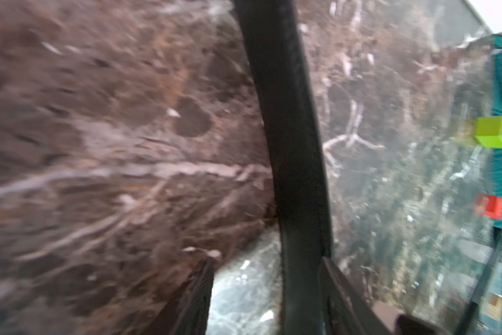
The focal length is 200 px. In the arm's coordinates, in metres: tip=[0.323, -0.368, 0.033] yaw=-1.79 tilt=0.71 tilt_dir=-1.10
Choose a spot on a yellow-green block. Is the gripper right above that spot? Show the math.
Yellow-green block: pixel (494, 131)
Where the gripper would land: (247, 253)
Offset right in the picture ≈ 0.384 m
Offset up in the picture ≈ 0.072 m
Picture right, in the arm's axes = (cos(yaw), sin(yaw)) = (cos(-1.79), sin(-1.79)) = (-0.217, -0.976)
Picture up, in the arm's axes = (-sin(yaw), cos(yaw)) = (0.976, -0.217)
Move = offset right * picture right + offset up * picture up = 0.384 * (-0.217, -0.976) + 0.072 * (0.976, -0.217) = (-0.013, -0.390) m
Target = tip + move = (0.323, -0.368) + (-0.013, -0.390) = (0.310, -0.758) m
Length of the move = sqrt((-0.013)^2 + (-0.390)^2) = 0.390 m
Lined up (within 0.02 m)? 0.390 >= 0.02, so no
